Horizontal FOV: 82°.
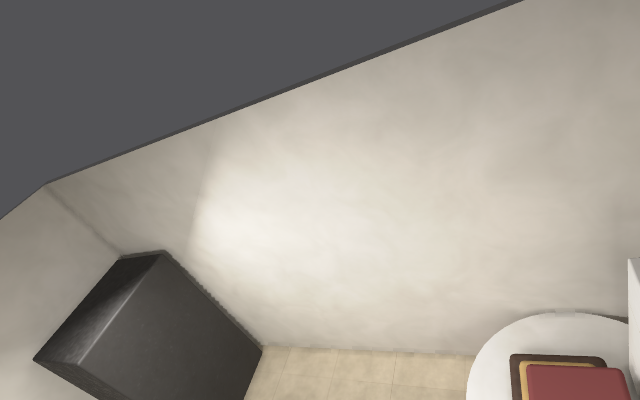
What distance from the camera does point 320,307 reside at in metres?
3.237

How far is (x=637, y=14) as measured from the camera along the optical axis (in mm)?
1268

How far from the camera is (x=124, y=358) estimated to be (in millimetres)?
2793

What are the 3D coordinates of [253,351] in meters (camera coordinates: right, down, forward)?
(-0.720, 1.641, 3.964)

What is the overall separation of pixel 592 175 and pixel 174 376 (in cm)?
330.8

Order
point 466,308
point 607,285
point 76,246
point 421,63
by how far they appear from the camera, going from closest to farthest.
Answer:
point 421,63, point 607,285, point 466,308, point 76,246

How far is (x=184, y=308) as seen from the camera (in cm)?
331.5

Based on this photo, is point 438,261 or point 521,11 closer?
point 521,11

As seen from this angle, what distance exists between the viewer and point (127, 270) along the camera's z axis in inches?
128.70

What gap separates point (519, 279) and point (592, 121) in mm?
1125

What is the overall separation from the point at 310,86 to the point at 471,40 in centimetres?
74.4

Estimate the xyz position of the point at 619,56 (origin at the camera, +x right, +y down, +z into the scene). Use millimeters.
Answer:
(1117, -535, 1365)

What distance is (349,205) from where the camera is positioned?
2289mm

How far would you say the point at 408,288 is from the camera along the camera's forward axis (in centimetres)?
268.7

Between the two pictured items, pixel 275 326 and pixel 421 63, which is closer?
pixel 421 63

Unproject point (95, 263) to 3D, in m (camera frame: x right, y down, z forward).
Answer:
(-2.110, 0.597, 3.440)

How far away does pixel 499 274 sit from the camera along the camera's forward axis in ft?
7.606

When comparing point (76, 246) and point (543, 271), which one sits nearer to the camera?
point (543, 271)

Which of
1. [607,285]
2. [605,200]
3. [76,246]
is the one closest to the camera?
[605,200]

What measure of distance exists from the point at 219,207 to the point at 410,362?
2.145 m

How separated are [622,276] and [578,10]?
1539 millimetres

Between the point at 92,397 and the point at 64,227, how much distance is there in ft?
5.003

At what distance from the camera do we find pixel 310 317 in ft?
11.201
